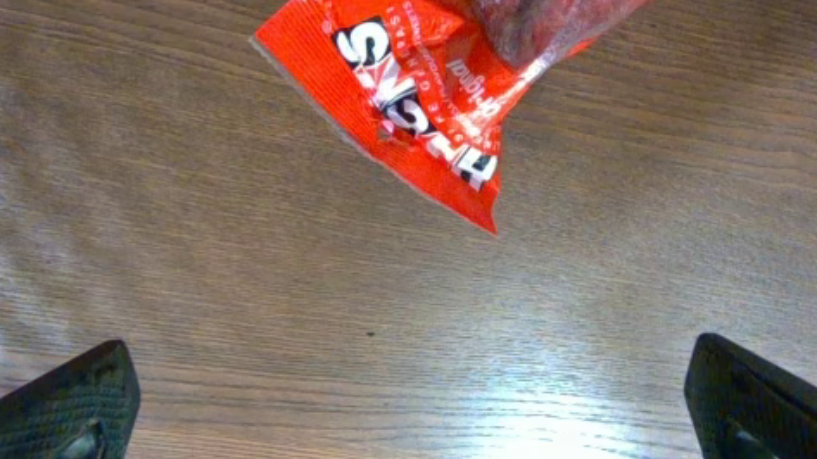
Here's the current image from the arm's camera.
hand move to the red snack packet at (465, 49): right by 2 cm, up by 2 cm, forward by 13 cm
